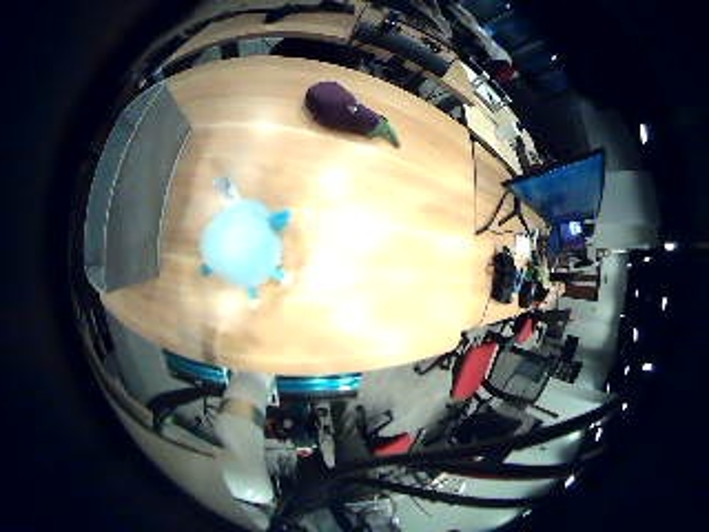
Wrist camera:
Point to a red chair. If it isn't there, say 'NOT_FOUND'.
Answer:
(473, 366)
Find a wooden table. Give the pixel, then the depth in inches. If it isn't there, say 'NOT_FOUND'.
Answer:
(377, 244), 13.0 inches
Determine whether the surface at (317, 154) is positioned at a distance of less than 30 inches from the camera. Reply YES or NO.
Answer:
YES
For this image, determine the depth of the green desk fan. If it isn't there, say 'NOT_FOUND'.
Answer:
NOT_FOUND
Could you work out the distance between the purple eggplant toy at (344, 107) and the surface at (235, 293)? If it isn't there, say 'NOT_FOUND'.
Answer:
~15.0 inches
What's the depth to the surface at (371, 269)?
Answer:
~12.7 inches
